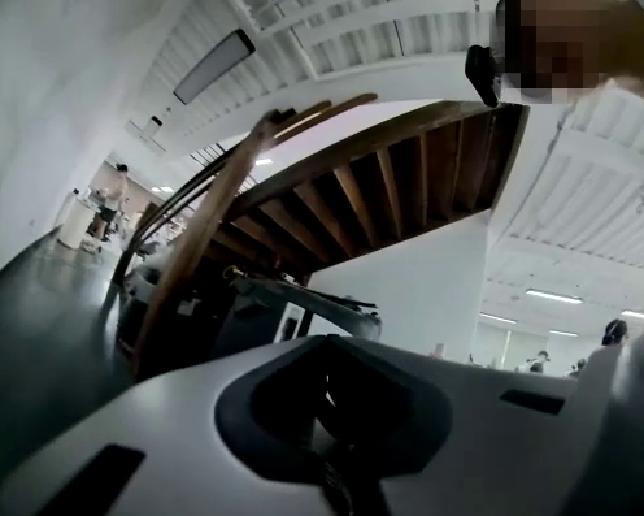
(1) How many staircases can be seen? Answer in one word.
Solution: One
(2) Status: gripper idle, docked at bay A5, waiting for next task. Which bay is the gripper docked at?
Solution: Bay A5
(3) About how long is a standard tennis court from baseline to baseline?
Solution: A standard tennis court is about 23.8 metres (78 feet) long.
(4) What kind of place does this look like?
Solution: A large indoor workspace
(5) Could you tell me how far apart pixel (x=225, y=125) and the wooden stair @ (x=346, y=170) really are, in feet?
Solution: 6.3 ft
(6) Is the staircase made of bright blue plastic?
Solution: No, it looks like brown wood
